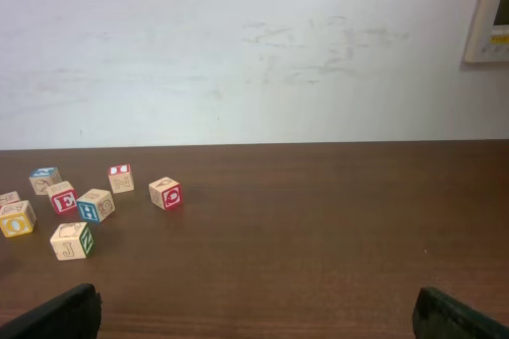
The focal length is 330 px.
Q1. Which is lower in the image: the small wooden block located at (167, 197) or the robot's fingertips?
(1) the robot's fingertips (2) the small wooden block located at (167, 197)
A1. (1)

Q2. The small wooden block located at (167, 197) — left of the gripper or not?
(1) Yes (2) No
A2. (1)

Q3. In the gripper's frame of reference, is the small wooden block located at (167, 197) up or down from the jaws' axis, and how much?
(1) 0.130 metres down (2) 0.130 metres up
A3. (1)

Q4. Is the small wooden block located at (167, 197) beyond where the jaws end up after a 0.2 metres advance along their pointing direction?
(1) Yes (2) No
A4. (1)

